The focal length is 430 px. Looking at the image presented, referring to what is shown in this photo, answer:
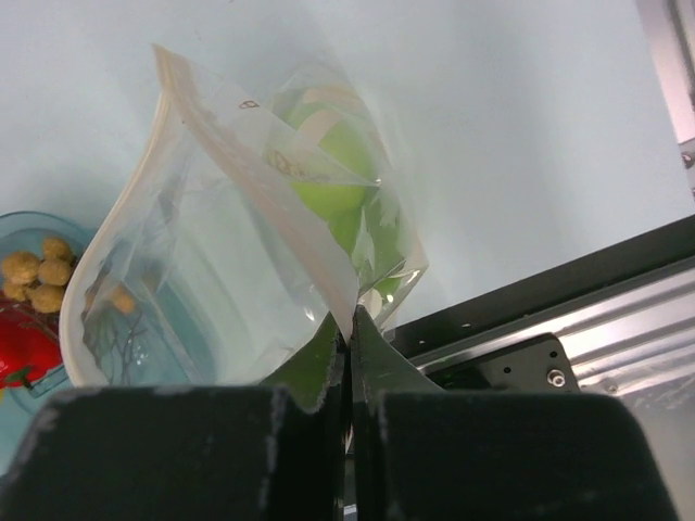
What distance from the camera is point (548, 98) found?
0.314 metres

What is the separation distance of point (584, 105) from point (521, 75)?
0.052m

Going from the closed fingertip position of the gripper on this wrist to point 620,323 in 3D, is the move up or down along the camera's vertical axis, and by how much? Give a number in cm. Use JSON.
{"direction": "down", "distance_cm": 3.4}

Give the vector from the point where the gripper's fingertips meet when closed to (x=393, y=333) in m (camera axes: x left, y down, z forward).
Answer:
(-0.038, 0.047, 0.235)

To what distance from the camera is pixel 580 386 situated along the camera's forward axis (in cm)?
36.9

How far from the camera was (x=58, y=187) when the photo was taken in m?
0.383

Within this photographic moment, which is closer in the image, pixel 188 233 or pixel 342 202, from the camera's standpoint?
pixel 342 202

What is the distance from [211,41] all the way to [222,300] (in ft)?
0.708

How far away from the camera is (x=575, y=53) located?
0.999 ft

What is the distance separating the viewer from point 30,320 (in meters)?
0.371

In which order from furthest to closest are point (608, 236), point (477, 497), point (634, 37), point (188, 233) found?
point (188, 233) → point (608, 236) → point (634, 37) → point (477, 497)

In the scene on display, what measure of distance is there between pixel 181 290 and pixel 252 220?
0.098 metres

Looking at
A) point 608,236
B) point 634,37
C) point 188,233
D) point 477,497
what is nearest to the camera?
point 477,497

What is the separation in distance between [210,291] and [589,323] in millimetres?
332

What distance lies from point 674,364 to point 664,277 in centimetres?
7.7

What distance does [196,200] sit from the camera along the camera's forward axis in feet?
1.212

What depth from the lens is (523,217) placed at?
1.115ft

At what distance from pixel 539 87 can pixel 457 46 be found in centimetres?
6.8

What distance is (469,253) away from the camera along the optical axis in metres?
0.353

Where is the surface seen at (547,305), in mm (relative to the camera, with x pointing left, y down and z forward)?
(-169, 36, 366)

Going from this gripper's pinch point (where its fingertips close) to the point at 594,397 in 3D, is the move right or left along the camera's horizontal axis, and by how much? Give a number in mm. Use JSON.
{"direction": "right", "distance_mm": 21}

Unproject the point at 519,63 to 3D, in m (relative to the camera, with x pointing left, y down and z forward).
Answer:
(-0.123, -0.148, 0.310)

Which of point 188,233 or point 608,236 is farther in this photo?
point 188,233

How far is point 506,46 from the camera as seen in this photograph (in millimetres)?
308

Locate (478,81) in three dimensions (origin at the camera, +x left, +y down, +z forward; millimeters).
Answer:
(-95, -137, 317)

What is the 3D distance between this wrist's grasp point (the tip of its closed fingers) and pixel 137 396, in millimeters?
116
